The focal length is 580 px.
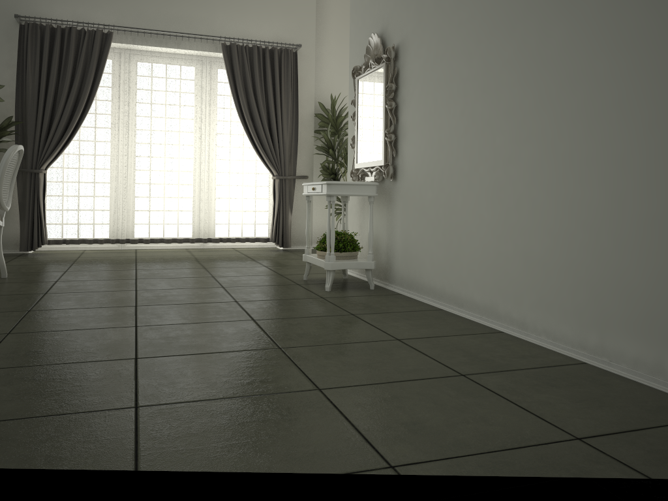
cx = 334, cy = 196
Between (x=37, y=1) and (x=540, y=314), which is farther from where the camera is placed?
(x=37, y=1)

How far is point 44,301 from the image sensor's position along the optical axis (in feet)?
12.0

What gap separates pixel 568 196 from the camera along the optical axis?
2594 millimetres

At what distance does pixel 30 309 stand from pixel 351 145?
2.75 m

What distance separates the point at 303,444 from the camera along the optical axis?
1.59 meters

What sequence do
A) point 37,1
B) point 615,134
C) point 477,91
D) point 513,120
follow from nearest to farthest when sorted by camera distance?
point 615,134 → point 513,120 → point 477,91 → point 37,1

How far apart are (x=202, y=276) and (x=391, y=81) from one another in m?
2.26

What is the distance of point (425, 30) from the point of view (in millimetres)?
3911

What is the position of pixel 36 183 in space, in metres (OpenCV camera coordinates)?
(-3.27, -0.14, 6.32)

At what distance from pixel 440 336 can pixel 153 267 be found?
11.1 ft

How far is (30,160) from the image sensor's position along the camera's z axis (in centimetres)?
639

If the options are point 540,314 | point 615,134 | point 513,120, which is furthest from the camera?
point 513,120

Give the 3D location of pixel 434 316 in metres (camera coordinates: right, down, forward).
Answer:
(0.59, 0.70, 3.37)

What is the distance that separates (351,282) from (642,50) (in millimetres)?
2958

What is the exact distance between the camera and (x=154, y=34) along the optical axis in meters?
6.99

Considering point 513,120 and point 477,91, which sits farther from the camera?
point 477,91

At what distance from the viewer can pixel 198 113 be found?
7.19 m

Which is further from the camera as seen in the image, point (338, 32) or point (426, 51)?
point (338, 32)

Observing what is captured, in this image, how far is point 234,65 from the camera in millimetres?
7119

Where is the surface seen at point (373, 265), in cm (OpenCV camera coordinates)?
(29, 52, 429)

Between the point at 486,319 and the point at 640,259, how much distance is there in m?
1.10

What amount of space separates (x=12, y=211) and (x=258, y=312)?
452cm

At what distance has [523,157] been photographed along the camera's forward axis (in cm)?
290
